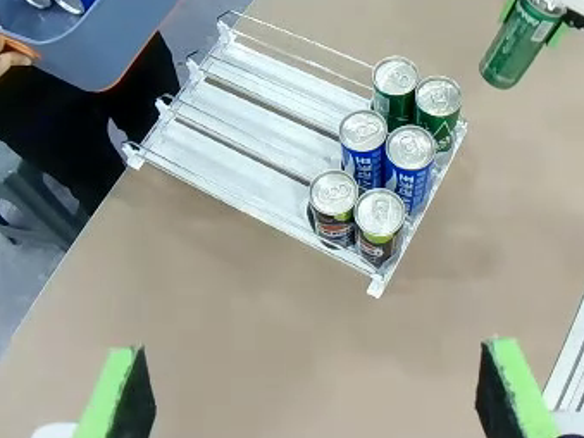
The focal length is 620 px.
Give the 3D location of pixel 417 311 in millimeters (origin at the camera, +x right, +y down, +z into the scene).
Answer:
(145, 108, 705)

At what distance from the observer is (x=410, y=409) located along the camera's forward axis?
66.5 centimetres

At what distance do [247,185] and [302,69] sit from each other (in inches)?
7.36

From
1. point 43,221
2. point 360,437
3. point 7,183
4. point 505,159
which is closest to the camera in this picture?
point 360,437

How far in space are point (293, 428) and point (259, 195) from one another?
28.7cm

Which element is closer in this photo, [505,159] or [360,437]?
[360,437]

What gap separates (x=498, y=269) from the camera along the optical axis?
2.330 feet

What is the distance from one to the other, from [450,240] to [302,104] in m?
0.267

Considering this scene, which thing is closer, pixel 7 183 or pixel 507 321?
pixel 507 321

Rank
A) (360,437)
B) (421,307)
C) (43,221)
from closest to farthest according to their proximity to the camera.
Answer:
(360,437) → (421,307) → (43,221)

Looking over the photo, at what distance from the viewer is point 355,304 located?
0.717 meters

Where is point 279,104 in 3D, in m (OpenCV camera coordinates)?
(-0.017, -0.153, 0.820)

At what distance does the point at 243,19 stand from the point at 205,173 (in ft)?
0.839

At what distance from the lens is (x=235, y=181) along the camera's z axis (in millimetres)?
787

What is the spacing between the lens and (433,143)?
2.049ft

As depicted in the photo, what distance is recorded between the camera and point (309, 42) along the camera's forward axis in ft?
2.807

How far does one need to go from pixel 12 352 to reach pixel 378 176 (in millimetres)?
514

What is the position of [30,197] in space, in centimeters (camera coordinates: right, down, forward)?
(-66.3, -4.5, 147.5)

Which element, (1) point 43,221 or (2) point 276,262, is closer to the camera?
(2) point 276,262

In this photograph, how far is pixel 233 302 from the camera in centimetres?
73.6

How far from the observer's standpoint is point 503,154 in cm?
76.1

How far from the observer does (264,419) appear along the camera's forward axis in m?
0.680

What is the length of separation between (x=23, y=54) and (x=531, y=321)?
2.058 ft
